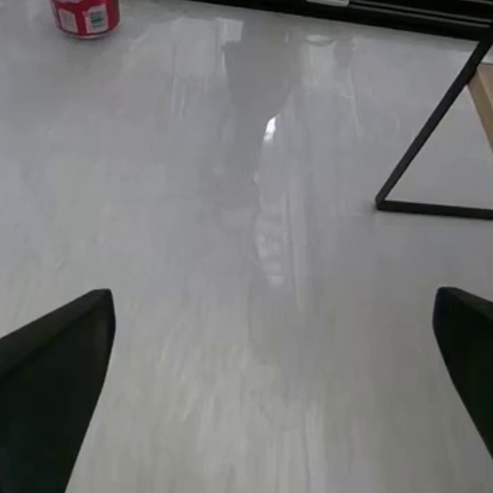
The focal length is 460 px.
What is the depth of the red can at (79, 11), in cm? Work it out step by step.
Physical span ~ 6.2 cm
Endpoints: (54, 11), (117, 11)
Span in the image = 117 - 54 = 63 px
Depth = focal length * physical span / span in the image = 460 * 6.2 / 63 = 45.3 cm
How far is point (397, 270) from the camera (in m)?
0.366
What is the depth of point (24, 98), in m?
0.420
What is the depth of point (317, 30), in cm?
53.3
